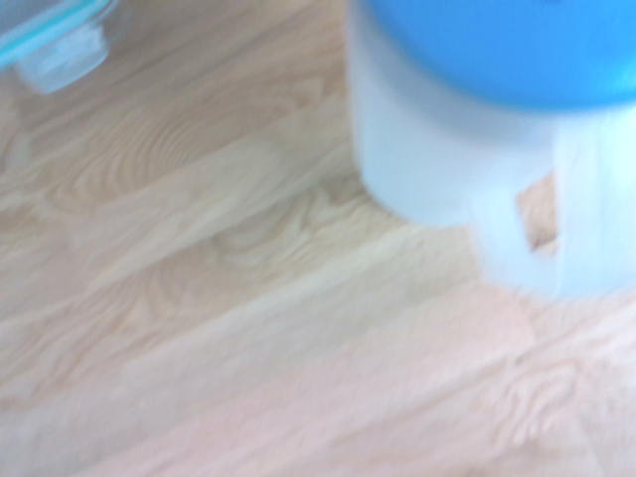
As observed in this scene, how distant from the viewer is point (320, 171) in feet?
1.326

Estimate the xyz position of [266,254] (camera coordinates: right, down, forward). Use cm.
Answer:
(-3.5, 1.4, 39.9)

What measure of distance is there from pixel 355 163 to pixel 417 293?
9.6cm

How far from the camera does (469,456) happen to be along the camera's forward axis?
1.232 feet

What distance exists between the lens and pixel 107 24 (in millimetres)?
421

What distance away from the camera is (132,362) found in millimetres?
394

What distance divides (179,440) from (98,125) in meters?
0.217

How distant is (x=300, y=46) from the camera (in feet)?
1.366

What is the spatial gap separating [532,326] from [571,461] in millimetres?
84

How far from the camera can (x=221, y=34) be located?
42.0 cm

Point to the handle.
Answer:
(586, 229)

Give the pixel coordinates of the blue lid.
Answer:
[497,49]

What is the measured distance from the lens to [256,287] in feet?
1.299

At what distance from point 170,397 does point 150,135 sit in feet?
0.575

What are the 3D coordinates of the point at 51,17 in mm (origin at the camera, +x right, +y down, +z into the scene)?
(-160, -129, 364)

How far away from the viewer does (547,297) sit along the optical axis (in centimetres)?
38.7
